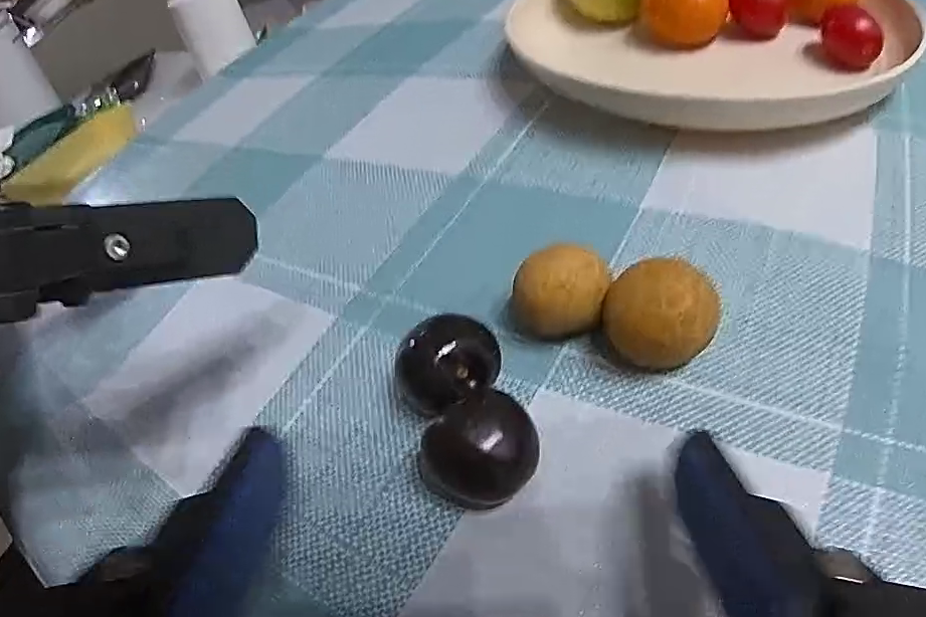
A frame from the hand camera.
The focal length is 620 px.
Depth-wise, the paper towel roll at <205, 13> or the cream plate at <719, 76>: which comes first?
A: the paper towel roll B: the cream plate
B
For the dark plum at <479, 452>, is its width over 5 centimetres?
A: No B: Yes
A
